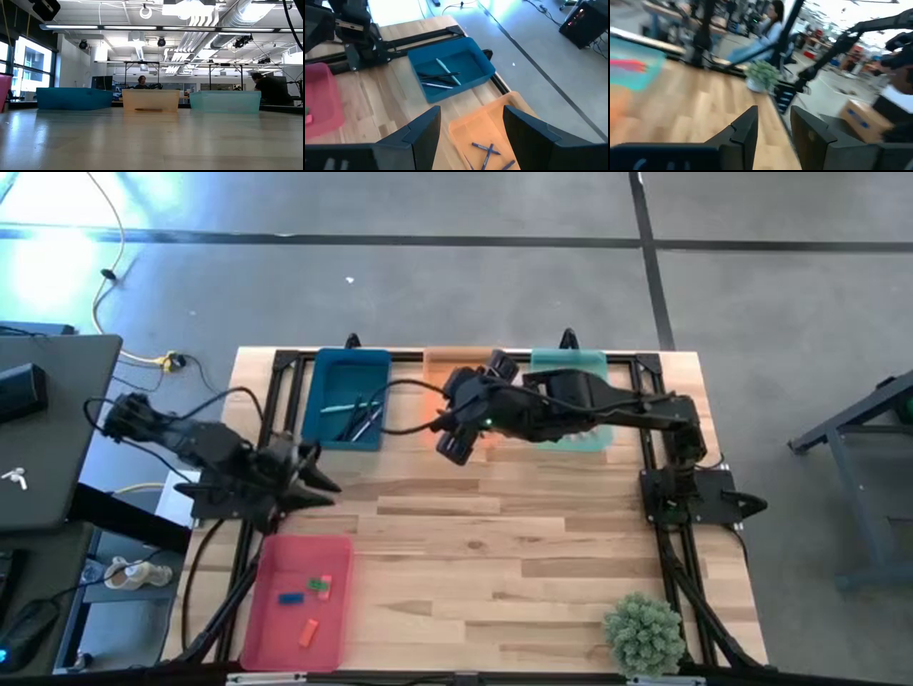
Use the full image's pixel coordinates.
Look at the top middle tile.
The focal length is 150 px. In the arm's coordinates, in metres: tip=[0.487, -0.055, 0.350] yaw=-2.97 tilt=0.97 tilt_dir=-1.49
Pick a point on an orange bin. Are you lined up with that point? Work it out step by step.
Orange bin: at (495, 127)
Where the gripper would land if lowered vertically: (444, 168)
Error right in the image ~ 0.154 m
Error up in the image ~ 0.120 m
Image right, in the arm's axes = (cos(yaw), sin(yaw)) = (cos(-2.97), sin(-2.97)) = (-0.985, -0.171)
Image up, in the arm's axes = (-sin(yaw), cos(yaw)) = (0.171, -0.985)
Move = error right * image right + error up * image up = 0.154 * (-0.985, -0.171) + 0.120 * (0.171, -0.985) = (-0.131, -0.145) m
Target = tip + move = (0.487, -0.055) + (-0.131, -0.145) = (0.356, -0.200) m
Distance to move = sqrt((-0.131)**2 + (-0.145)**2) = 0.195 m
Lined up (within 0.02 m)? 0.195 >= 0.02, so no
